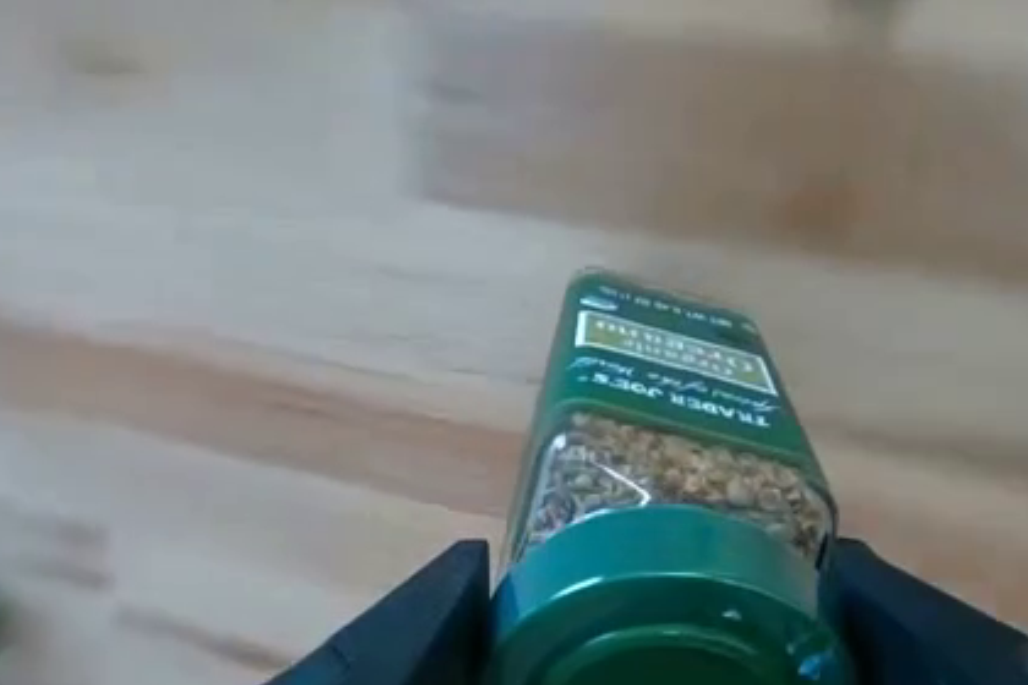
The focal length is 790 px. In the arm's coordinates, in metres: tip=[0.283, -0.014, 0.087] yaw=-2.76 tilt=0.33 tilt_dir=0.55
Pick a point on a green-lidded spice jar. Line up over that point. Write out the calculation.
Green-lidded spice jar: at (669, 546)
Where the gripper would land: (657, 573)
Gap right in the image ≈ 0.006 m
Gap up in the image ≈ 0.017 m
Image right, in the arm's axes = (cos(yaw), sin(yaw)) = (cos(-2.76), sin(-2.76)) = (-0.928, -0.372)
Image up, in the arm's axes = (-sin(yaw), cos(yaw)) = (0.372, -0.928)
Move = gap right · image right + gap up · image up = 0.006 · (-0.928, -0.372) + 0.017 · (0.372, -0.928) = (0.001, -0.018) m
Goal = tip + move = (0.283, -0.014) + (0.001, -0.018) = (0.284, -0.032) m
Length of the move = √(0.001² + (-0.018)²) = 0.018 m
Lined up already (within 0.02 m)? 0.018 < 0.02, so yes
